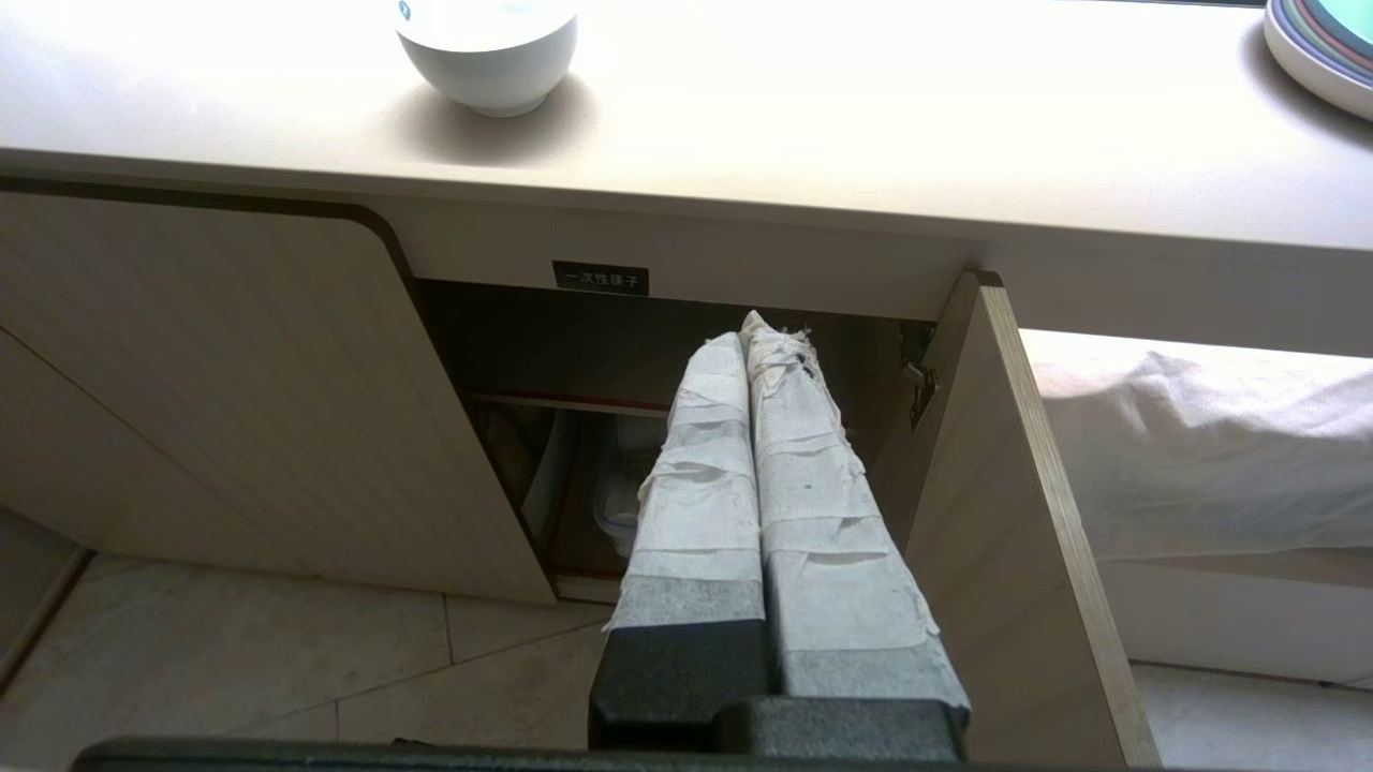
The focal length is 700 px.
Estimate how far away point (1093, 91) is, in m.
0.506
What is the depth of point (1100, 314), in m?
0.477
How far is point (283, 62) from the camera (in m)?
0.497
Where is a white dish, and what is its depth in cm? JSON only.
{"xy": [1327, 84], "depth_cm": 48.8}
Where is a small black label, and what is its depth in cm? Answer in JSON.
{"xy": [588, 277], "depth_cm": 50.5}
